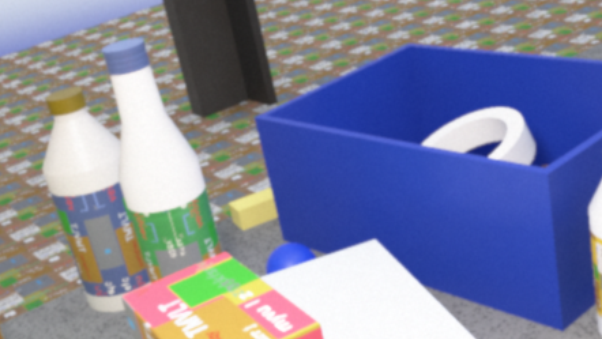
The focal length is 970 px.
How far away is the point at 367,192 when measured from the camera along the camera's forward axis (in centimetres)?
76.2

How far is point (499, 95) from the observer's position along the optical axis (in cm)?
88.1

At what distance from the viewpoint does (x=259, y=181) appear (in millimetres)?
2804

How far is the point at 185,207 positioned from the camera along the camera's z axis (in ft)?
2.316
